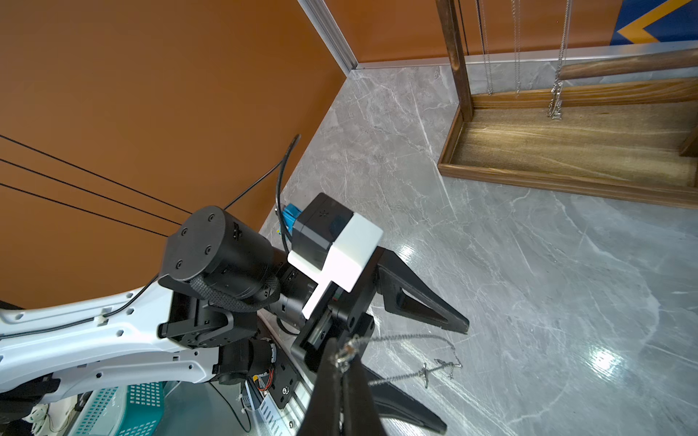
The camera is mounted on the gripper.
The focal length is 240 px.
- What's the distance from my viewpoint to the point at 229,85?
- 61.5 cm
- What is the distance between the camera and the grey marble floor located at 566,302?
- 31.8 cm
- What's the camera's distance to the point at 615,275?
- 30.3 cm
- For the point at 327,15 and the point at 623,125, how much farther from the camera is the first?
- 34.8 cm
